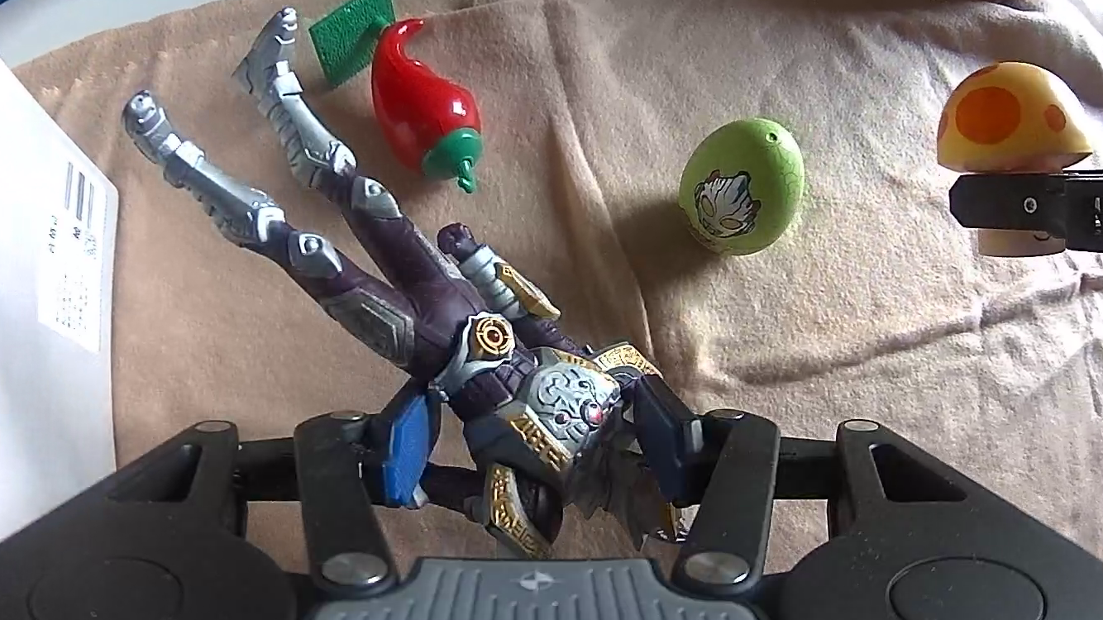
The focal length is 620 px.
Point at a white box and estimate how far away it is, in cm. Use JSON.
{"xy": [36, 455], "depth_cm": 15.2}
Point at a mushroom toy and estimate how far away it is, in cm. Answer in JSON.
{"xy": [1009, 119], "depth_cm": 15.6}
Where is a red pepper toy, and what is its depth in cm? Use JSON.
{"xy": [427, 115], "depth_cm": 23.9}
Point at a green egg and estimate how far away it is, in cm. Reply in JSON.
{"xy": [743, 183], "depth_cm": 20.6}
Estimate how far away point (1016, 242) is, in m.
0.16
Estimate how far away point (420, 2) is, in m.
0.31
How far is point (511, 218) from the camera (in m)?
0.26
